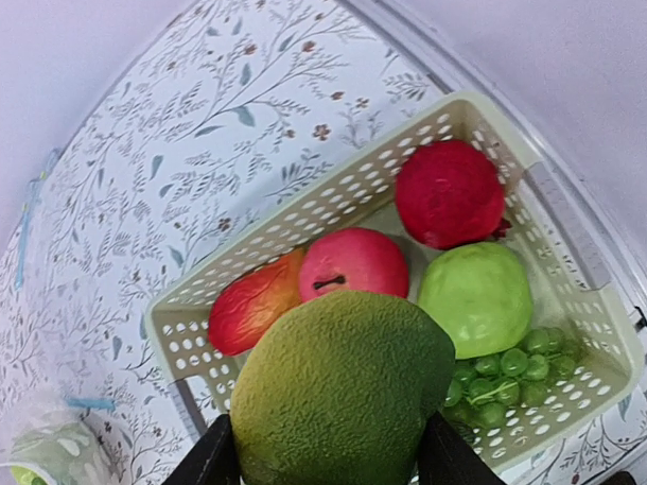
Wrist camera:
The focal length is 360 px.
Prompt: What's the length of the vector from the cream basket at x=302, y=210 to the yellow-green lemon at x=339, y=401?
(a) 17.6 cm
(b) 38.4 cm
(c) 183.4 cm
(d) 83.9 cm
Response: a

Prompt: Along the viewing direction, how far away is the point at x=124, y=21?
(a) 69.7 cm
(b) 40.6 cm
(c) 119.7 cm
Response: b

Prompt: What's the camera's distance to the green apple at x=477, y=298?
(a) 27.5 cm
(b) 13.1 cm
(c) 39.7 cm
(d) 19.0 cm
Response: d

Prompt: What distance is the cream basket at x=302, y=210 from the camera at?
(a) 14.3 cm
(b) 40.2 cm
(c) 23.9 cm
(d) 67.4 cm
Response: c

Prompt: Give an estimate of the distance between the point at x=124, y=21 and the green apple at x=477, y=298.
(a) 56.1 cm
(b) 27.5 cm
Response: a

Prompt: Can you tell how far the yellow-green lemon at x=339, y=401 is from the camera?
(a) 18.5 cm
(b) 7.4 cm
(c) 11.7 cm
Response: b

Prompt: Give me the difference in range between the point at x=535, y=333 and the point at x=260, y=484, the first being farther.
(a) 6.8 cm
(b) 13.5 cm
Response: b

